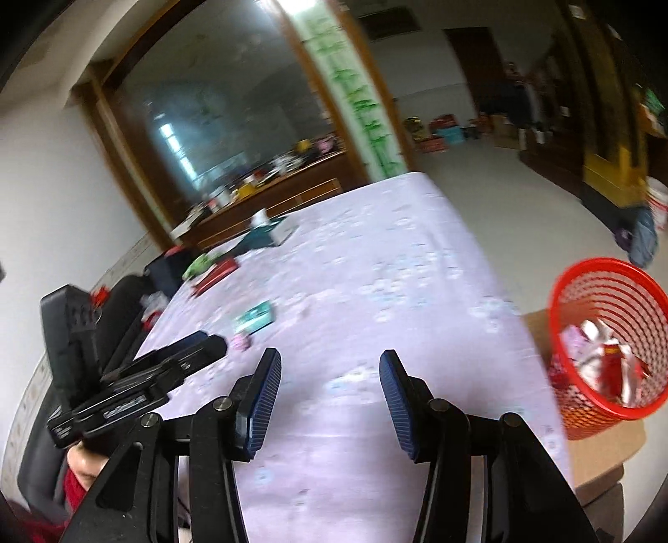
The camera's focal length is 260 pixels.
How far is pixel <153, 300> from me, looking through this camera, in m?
1.3m.
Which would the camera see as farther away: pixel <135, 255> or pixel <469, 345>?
Pixel <135, 255>.
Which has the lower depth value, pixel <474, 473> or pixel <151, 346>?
Pixel <474, 473>.
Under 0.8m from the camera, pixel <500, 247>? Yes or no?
No.
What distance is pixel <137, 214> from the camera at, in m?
1.4m.
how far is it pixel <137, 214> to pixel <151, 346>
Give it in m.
1.4m.
